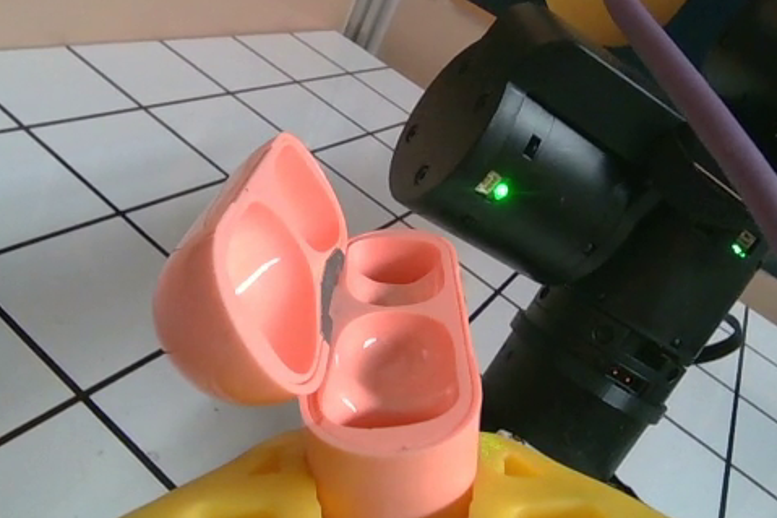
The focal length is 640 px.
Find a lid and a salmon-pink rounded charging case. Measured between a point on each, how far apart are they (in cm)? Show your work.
Lid: at (227, 265), depth ≈ 6.9 cm
Salmon-pink rounded charging case: at (278, 309), depth ≈ 7.8 cm
Gap across the image ≈ 0.7 cm
Depth gap = 7.8 − 6.9 = 0.9 cm
Total distance = √(gap across the image² + depth gap²) = √(0.7² + 0.9²) = 1.1 cm
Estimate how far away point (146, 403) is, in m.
0.303
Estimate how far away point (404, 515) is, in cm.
7.0
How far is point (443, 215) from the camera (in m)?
0.183
